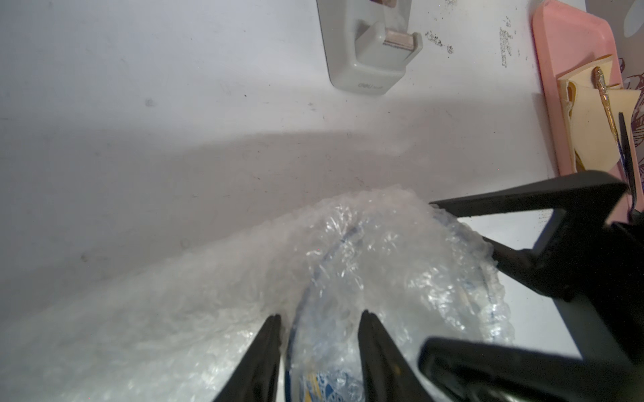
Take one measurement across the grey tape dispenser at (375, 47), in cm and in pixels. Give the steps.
True size: about 6.2 cm
Edges: (324, 47), (422, 47)
Apparent size = 422 - 324 = 98 px
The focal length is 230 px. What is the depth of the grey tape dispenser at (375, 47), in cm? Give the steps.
Distance = focal length * true size / apparent size = 230 * 6.2 / 98 = 14.6 cm
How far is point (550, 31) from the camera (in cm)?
31.3
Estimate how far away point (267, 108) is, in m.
0.14
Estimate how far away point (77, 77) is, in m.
0.10
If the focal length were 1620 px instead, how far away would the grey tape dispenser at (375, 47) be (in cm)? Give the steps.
Distance = focal length * true size / apparent size = 1620 * 6.2 / 98 = 102.5 cm
